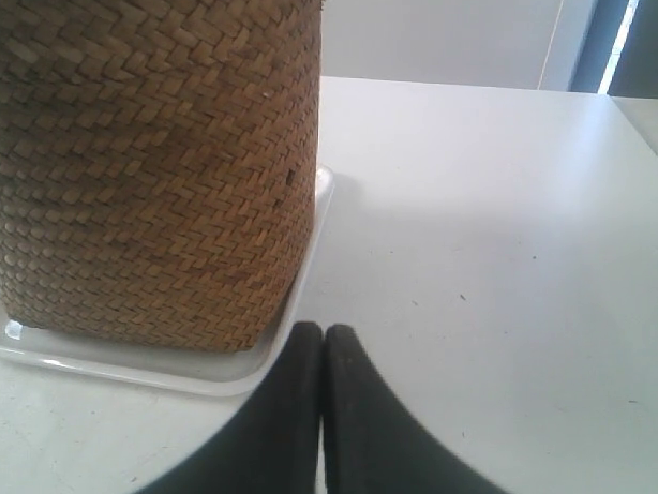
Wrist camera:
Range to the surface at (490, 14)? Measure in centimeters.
109.2
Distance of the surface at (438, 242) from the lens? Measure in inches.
16.1
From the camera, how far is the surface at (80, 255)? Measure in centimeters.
24.9
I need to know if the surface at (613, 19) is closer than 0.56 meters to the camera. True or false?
False.
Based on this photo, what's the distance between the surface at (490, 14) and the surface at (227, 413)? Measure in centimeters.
106.3
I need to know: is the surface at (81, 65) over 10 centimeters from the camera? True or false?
True.
